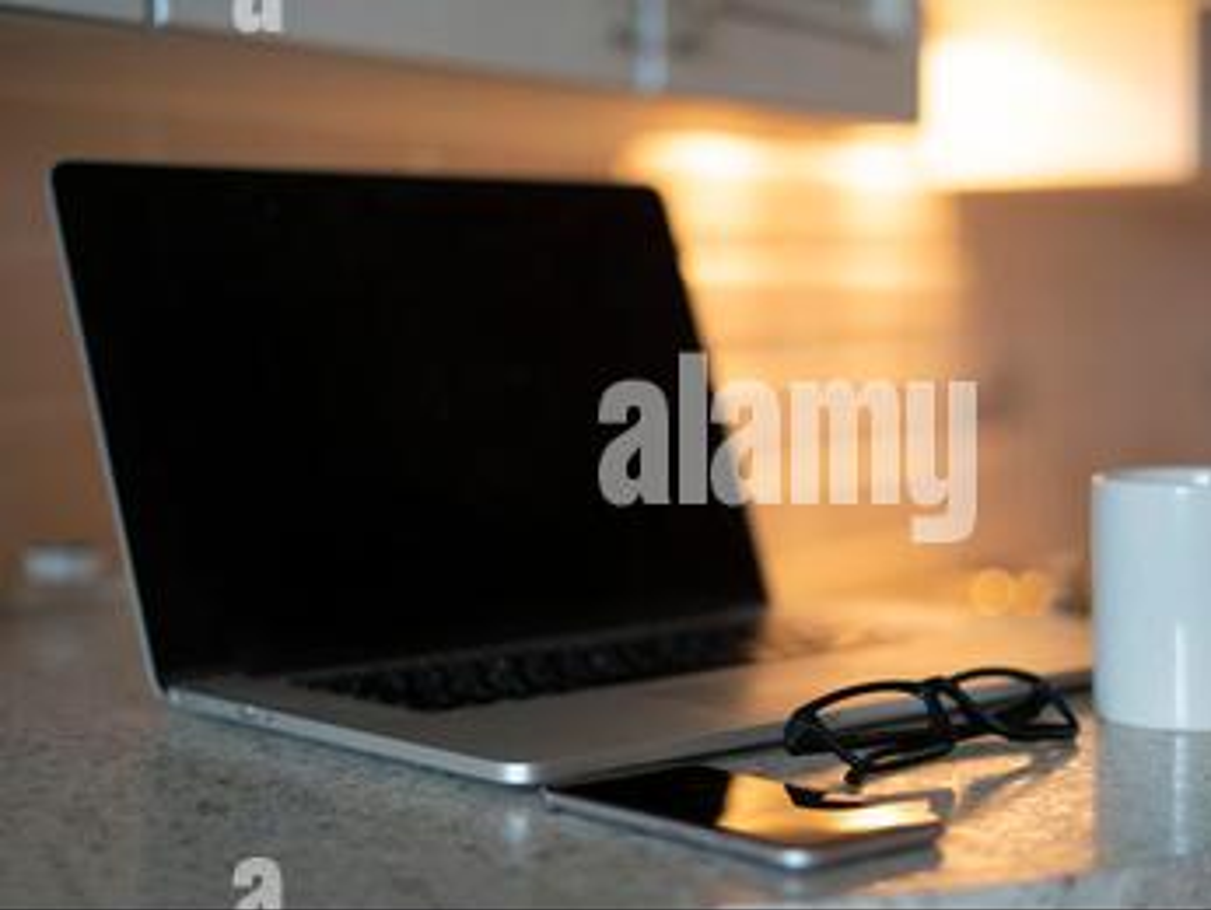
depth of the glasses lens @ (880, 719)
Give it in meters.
about 1.13 meters
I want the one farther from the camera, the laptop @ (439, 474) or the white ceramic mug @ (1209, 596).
the laptop
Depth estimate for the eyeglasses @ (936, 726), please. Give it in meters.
about 1.10 meters
